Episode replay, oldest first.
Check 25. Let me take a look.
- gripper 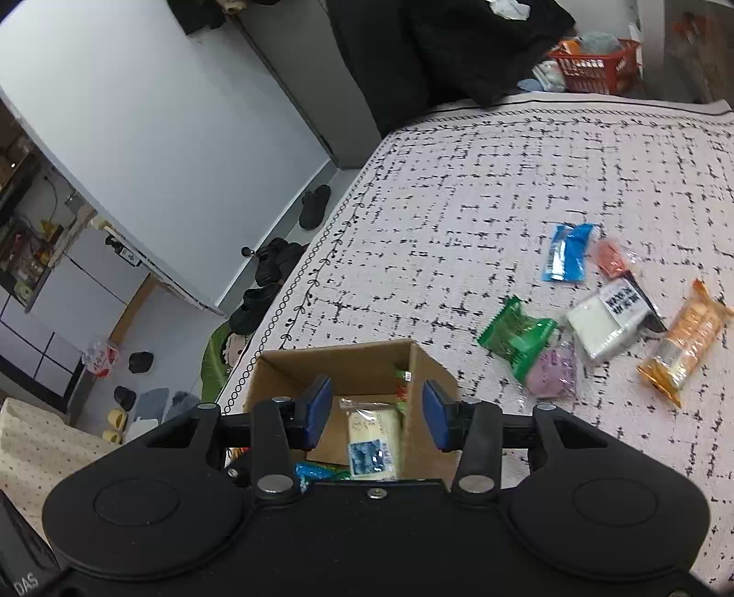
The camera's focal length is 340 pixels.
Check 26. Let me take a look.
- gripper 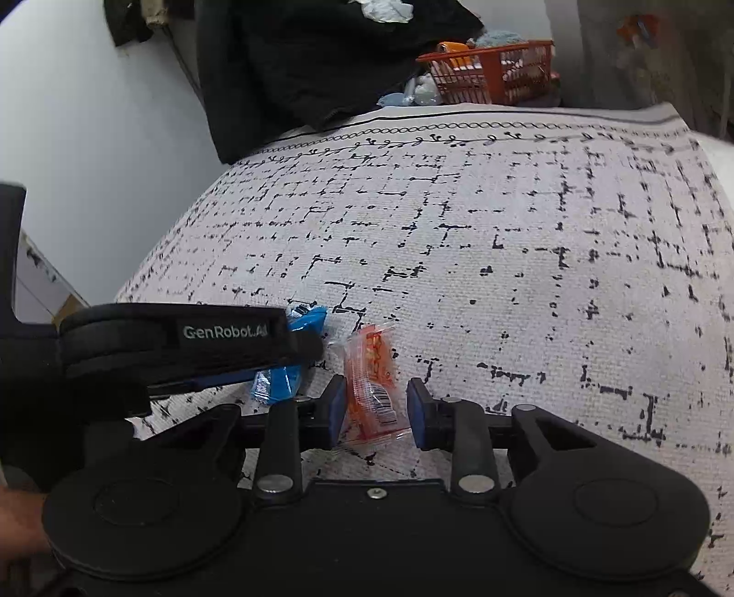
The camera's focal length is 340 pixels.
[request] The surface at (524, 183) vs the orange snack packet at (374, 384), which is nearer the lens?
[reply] The orange snack packet at (374, 384).
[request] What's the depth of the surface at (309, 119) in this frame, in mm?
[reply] 393mm.
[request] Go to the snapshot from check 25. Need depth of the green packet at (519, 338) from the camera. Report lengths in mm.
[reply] 250mm.
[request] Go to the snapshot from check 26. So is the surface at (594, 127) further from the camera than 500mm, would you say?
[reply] No.
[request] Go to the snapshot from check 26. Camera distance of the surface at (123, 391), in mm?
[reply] 80mm.
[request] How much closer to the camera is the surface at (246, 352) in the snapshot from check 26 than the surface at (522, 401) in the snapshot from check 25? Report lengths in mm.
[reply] 133mm.
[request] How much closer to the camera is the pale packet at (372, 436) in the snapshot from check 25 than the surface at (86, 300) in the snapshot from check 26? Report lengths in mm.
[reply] 701mm.
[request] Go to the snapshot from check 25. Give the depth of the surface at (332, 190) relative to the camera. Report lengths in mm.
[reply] 1543mm.
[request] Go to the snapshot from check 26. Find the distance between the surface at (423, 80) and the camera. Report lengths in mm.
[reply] 425mm.
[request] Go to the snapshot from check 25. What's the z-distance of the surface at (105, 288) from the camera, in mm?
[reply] 1799mm.
